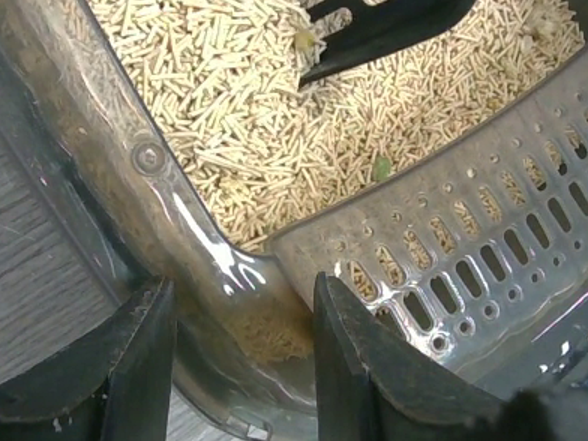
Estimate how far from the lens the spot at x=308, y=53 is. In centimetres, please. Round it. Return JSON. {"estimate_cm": 22}
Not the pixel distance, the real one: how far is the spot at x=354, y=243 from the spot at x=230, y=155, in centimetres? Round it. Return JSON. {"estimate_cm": 7}
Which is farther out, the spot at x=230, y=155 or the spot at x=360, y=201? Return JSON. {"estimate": "spot at x=230, y=155"}
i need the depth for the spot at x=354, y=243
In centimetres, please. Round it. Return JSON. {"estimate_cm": 16}
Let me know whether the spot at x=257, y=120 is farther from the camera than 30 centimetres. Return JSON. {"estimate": false}
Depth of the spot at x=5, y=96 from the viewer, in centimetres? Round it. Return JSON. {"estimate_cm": 13}
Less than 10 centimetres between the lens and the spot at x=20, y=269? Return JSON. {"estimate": false}
